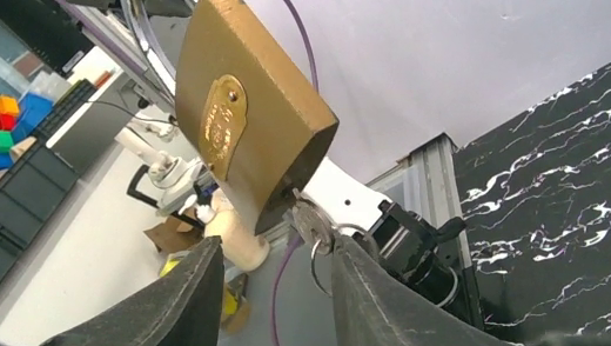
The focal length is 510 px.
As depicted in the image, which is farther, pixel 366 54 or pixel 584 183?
pixel 366 54

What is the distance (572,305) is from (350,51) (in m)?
0.47

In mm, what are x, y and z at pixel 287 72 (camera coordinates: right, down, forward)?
(-5, -25, 126)

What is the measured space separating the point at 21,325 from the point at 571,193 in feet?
7.20

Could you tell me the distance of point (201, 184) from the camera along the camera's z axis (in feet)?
4.75

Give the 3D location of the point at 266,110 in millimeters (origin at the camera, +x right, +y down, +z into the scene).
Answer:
(-10, -16, 129)

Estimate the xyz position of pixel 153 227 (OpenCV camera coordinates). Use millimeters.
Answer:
(-855, 306, 2816)

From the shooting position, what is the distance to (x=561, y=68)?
750mm

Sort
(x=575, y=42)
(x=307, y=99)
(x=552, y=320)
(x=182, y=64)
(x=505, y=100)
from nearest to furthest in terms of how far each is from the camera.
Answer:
(x=307, y=99), (x=182, y=64), (x=552, y=320), (x=575, y=42), (x=505, y=100)

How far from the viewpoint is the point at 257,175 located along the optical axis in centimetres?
14.0

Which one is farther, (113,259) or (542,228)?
(113,259)

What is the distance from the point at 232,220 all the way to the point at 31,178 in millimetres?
1893

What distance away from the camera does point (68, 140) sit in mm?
979

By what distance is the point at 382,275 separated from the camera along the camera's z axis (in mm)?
112

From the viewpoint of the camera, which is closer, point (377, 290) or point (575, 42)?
point (377, 290)

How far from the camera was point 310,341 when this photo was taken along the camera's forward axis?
2.416ft

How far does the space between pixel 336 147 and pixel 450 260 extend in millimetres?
325

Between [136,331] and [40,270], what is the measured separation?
2.52 meters

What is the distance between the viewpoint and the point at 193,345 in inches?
3.85

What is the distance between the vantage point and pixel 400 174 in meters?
0.88

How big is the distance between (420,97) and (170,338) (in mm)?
788

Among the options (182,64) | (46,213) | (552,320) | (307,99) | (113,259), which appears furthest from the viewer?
(113,259)

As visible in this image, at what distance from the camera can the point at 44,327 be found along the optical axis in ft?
7.04
